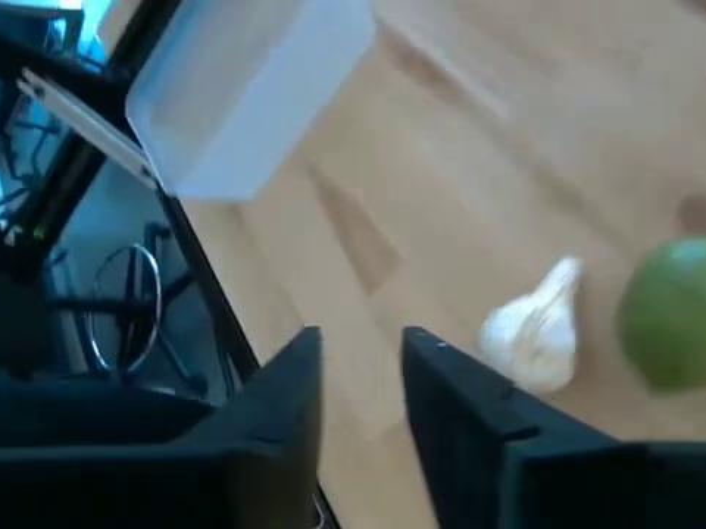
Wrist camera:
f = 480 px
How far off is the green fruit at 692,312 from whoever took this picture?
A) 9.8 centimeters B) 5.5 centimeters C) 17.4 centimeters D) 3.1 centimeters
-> C)
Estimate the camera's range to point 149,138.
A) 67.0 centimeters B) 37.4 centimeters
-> B)
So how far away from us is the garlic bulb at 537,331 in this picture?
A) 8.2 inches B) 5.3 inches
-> A)
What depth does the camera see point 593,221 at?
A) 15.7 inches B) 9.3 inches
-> B)
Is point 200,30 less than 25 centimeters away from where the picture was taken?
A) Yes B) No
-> B)
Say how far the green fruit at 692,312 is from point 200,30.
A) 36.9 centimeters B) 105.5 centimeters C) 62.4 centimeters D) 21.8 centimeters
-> A)
